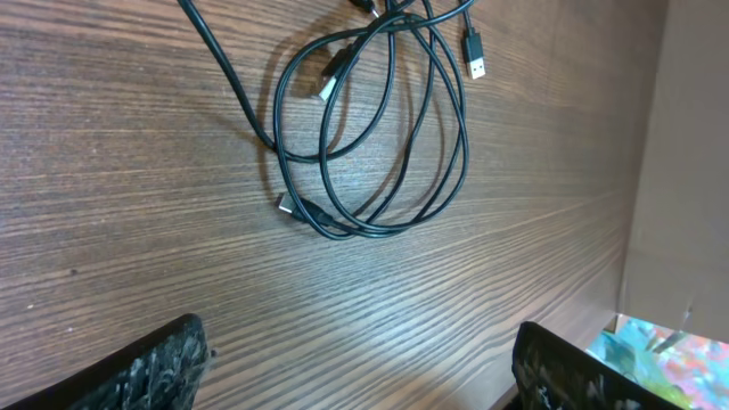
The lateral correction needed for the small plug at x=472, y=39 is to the right.
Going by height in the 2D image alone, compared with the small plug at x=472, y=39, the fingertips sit lower.
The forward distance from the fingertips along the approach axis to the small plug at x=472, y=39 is 22 cm.
